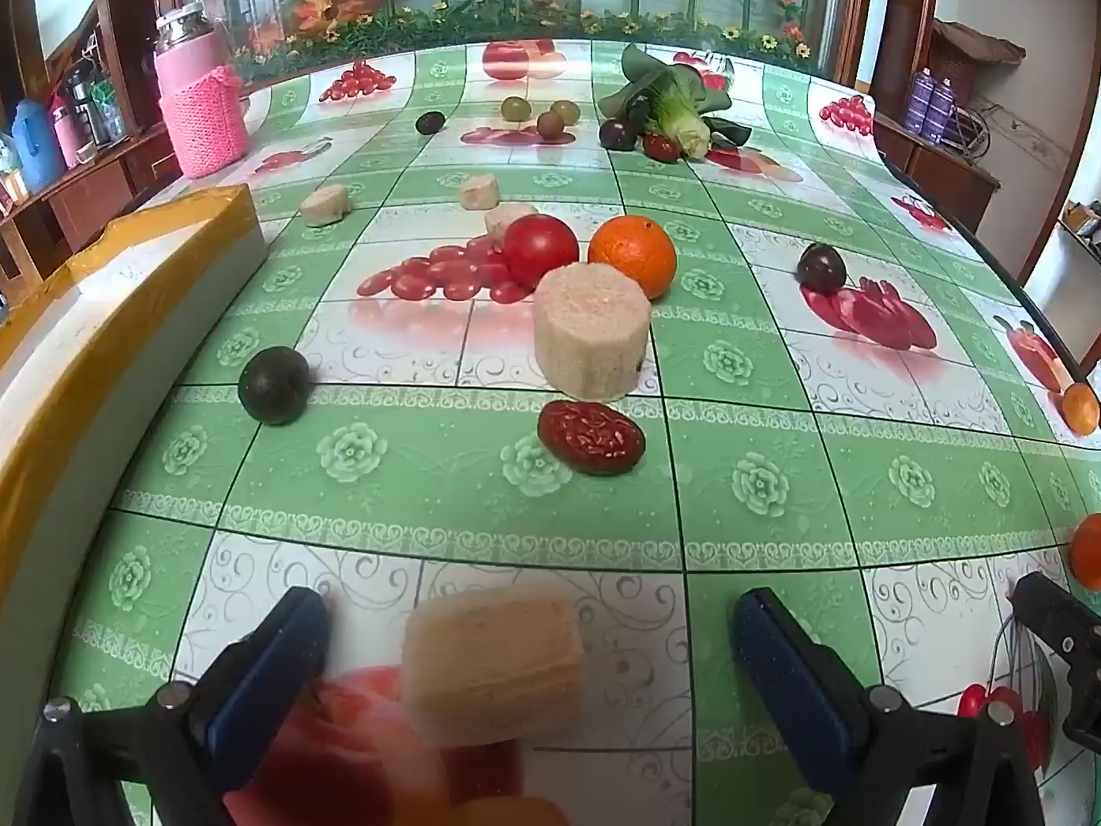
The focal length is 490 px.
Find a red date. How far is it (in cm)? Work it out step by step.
Pixel: (590, 437)
Opposite edges: (537, 434), (645, 443)
Size in pixels = sqrt((645 - 537)**2 + (443 - 434)**2) = 108 px
Real size ~ 3.0 cm
Depth = focal length * real size / size in pixels = 490 * 3.0 / 108 = 13.6 cm
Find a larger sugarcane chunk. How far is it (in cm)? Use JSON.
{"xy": [590, 331], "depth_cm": 13.4}
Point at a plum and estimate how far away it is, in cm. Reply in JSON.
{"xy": [821, 269], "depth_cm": 18.7}
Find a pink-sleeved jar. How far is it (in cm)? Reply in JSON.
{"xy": [201, 106], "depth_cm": 27.8}
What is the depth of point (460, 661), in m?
0.08
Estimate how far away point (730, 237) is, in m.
0.22
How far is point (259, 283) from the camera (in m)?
0.20
